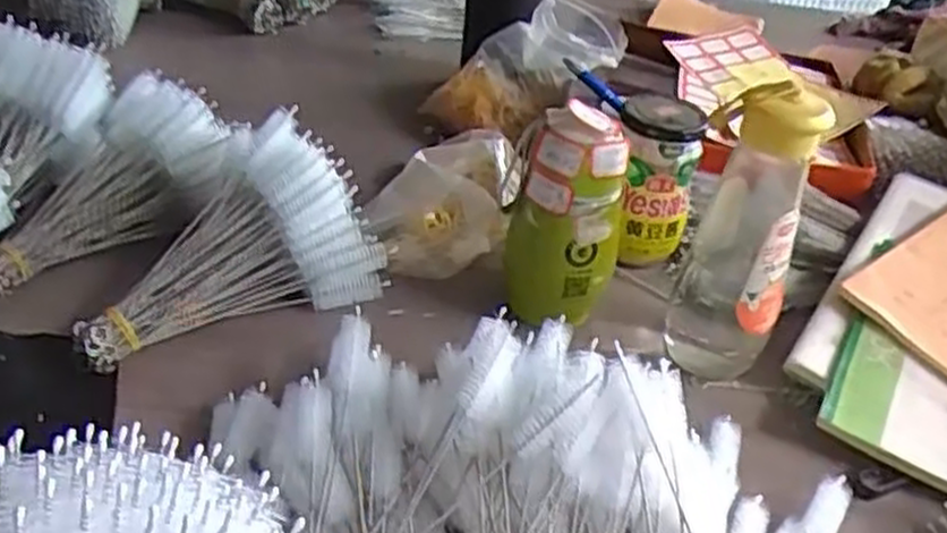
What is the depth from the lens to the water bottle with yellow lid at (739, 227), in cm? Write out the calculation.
Edge pixels: (790, 74), (714, 380)
Physical span across the view ≈ 20.7 cm
Span in pixels = √((790 - 714)² + (380 - 74)²) = 315 px
Focal length ≈ 900 px
Distance from the camera = focal length · physical span / span in pixels = 900 · 20.7 / 315 = 59.1 cm
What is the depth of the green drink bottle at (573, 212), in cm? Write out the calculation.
Edge pixels: (571, 99), (543, 321)
Physical span across the view ≈ 15.4 cm
Span in pixels = √((571 - 543)² + (321 - 99)²) = 224 px
Distance from the camera = focal length · physical span / span in pixels = 900 · 15.4 / 224 = 61.9 cm
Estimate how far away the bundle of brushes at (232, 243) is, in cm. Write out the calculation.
Edge pixels: (73, 332), (383, 247)
Physical span across the view ≈ 21.6 cm
Span in pixels = √((383 - 73)² + (332 - 247)²) = 321 px
Distance from the camera = focal length · physical span / span in pixels = 900 · 21.6 / 321 = 60.6 cm
